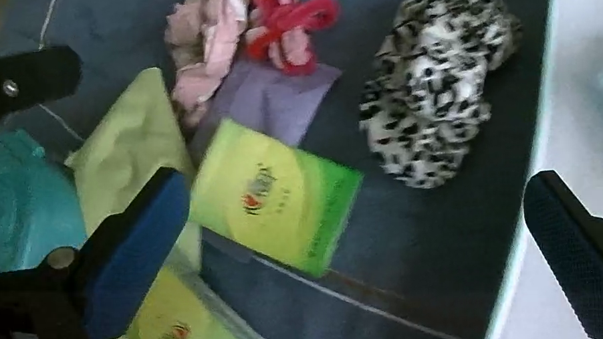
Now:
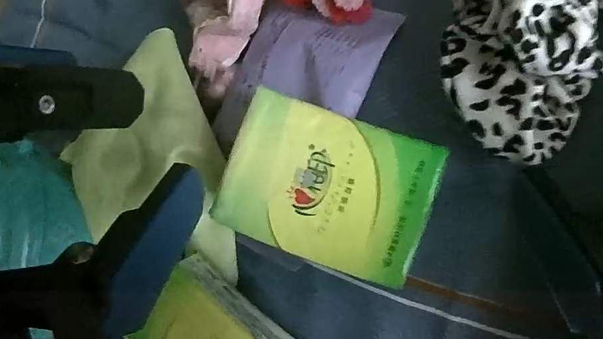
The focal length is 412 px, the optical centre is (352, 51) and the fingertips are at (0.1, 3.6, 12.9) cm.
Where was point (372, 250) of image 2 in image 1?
[300, 244]
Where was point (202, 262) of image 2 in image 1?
[174, 252]
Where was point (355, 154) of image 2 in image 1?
[291, 172]
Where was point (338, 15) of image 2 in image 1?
[288, 68]
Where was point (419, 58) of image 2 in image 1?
[351, 103]
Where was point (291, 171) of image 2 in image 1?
[244, 181]
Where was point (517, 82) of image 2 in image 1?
[413, 125]
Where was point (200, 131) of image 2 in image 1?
[178, 150]
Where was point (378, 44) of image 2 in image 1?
[318, 91]
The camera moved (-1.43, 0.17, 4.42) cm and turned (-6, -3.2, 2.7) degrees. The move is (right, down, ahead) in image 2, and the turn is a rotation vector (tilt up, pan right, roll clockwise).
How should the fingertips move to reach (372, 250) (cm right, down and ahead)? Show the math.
Match in image 1: (300, 244)
Lens distortion: too large to triangulate
Estimated depth ≈ 11.0 cm
Right of the camera ≈ 0.6 cm
Down from the camera ≈ 5.8 cm
From the fingertips = (right, down, depth) - fingertips = (0.6, 5.8, 11.0) - (0.1, 3.6, 12.9) = (0.5, 2.2, -1.9) cm
If I closed now, would that point be between the fingertips? maybe
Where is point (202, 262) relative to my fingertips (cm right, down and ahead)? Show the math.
Match in image 1: (174, 252)
Lens distortion: too large to triangulate
Estimated depth ≈ 12.8 cm
Right of the camera ≈ -5.5 cm
Down from the camera ≈ 7.6 cm
From the fingertips = (right, down, depth) - fingertips = (-5.5, 7.6, 12.8) - (0.1, 3.6, 12.9) = (-5.6, 4.0, -0.1) cm
If I closed now, would that point be between the fingertips? no
